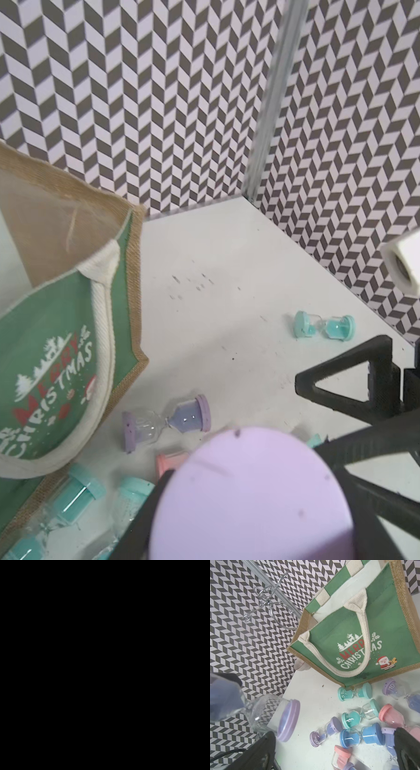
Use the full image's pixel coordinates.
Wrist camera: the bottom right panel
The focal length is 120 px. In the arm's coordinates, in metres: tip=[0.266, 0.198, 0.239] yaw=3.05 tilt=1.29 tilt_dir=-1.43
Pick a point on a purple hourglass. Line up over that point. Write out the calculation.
Purple hourglass: at (223, 703)
Where the gripper would land: (401, 766)
Error right in the image ~ -0.058 m
Error up in the image ~ 0.018 m
Image right, in the arm's axes = (cos(yaw), sin(yaw)) = (cos(3.05), sin(3.05)) = (-0.996, 0.091)
Image up, in the arm's axes = (-sin(yaw), cos(yaw)) = (-0.091, -0.996)
Move = error right * image right + error up * image up = -0.058 * (-0.996, 0.091) + 0.018 * (-0.091, -0.996) = (0.056, -0.023) m
Target = tip + move = (0.266, 0.198) + (0.056, -0.023) = (0.322, 0.175) m
Distance to move = sqrt(0.056**2 + (-0.023)**2) = 0.061 m
Lined up to begin with (within 0.02 m)? 0.061 >= 0.02, so no
